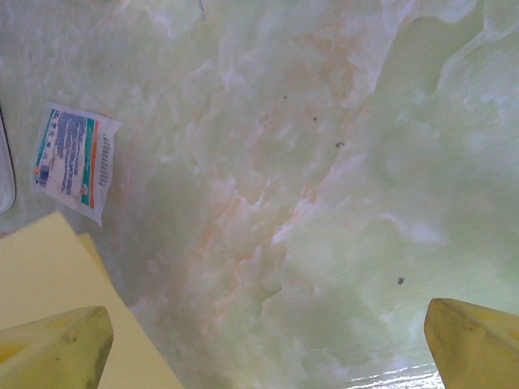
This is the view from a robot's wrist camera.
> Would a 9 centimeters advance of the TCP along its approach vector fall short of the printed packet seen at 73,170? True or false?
true
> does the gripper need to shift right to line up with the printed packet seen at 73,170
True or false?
false
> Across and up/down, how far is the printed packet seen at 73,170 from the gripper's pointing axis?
18.3 centimeters to the left; 3.3 centimeters down
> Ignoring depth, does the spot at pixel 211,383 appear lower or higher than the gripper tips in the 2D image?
lower
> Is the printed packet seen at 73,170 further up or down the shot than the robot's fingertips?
up
